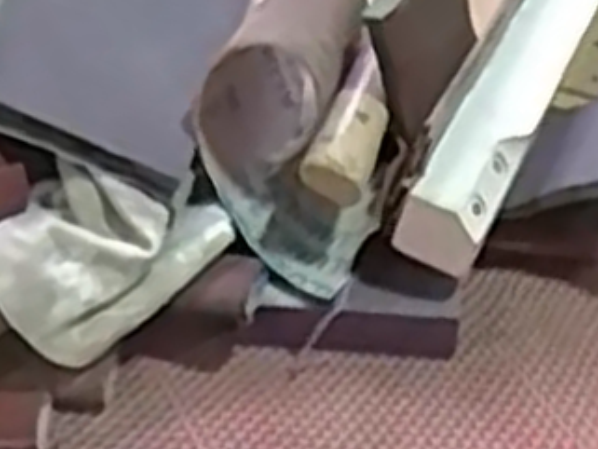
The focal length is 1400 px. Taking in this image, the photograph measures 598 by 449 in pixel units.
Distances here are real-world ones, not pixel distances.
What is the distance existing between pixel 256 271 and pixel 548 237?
146mm

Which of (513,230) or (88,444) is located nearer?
(88,444)

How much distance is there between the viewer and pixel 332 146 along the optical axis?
58.7 cm

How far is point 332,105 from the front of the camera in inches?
23.96

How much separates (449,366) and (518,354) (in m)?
0.033

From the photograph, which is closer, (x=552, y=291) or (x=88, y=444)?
(x=88, y=444)

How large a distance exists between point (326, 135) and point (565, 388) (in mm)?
151

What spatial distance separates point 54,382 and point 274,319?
9.7cm

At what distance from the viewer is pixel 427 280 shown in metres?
0.611

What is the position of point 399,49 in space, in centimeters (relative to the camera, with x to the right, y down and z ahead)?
(4.5, -7.8, 62.0)

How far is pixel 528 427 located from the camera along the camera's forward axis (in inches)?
23.32

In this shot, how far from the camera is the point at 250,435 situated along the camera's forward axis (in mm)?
577

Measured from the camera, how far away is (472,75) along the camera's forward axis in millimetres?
626

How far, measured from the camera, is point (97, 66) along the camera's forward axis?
613 millimetres

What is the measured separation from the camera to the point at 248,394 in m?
0.593

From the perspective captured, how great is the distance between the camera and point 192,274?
0.593 meters

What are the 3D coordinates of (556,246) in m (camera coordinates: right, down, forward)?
(0.120, 0.010, 0.655)

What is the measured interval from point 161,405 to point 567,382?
6.89 inches

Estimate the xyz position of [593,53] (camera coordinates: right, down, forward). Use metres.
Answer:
(0.155, -0.090, 0.730)

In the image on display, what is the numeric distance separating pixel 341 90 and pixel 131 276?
126 mm
